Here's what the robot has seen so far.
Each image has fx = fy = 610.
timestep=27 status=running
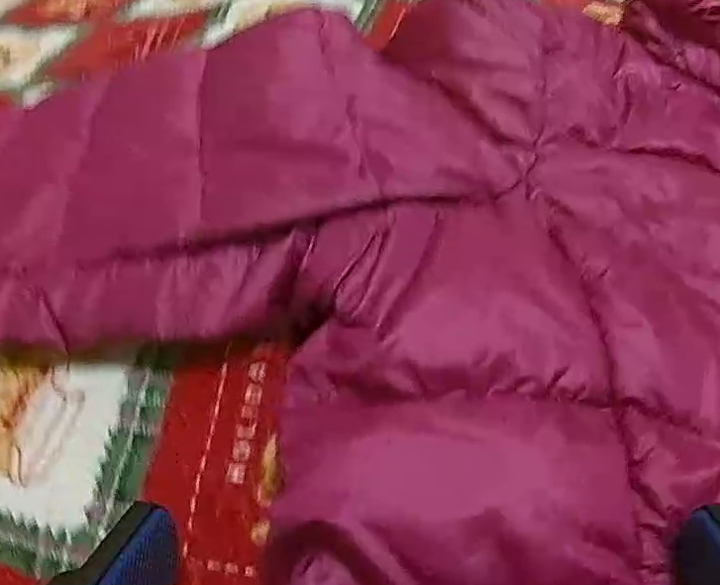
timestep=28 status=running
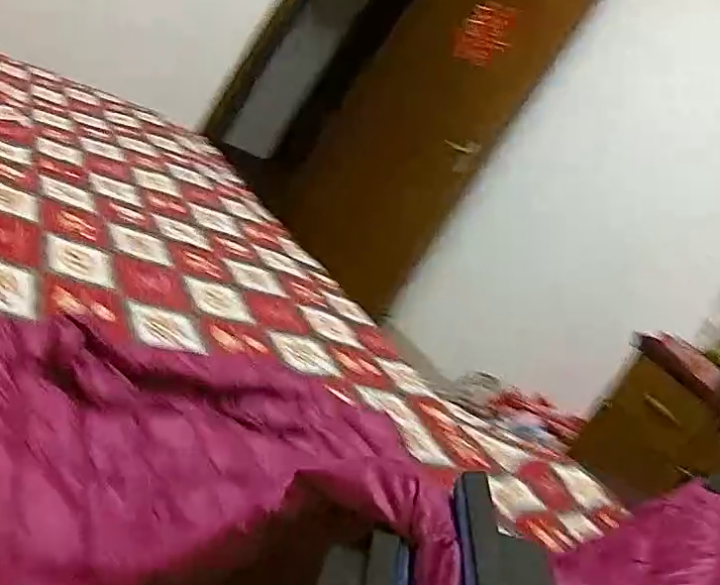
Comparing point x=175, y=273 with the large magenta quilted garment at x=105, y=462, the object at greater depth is point x=175, y=273.
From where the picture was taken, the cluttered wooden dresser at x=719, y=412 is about 124cm away.
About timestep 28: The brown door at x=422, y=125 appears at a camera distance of 270cm.
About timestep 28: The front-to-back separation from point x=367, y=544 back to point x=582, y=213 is 208cm.
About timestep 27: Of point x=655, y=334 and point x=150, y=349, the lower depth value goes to point x=655, y=334.
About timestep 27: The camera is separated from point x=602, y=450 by 11cm.
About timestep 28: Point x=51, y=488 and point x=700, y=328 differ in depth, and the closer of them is point x=51, y=488.
